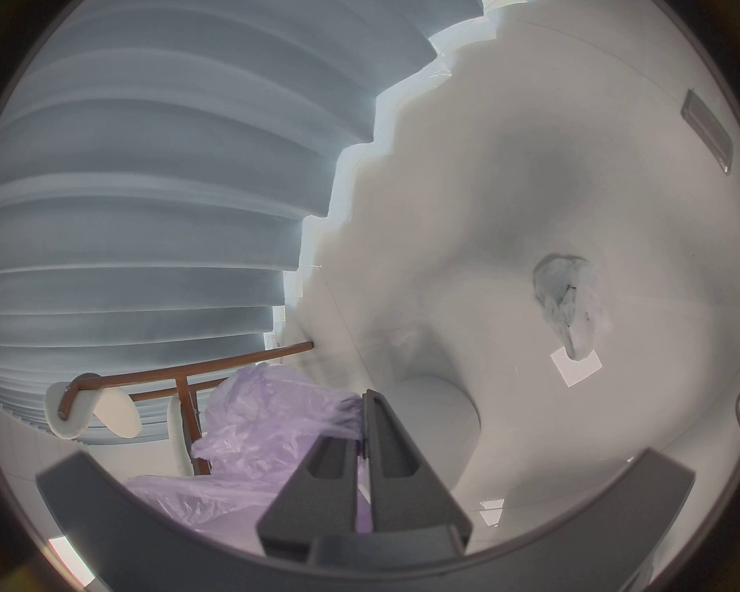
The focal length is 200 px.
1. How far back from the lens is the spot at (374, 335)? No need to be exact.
44 cm
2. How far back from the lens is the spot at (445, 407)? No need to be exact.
26 cm
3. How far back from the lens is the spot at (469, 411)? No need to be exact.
27 cm
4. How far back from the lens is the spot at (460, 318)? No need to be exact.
30 cm
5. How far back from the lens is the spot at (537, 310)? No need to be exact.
23 cm
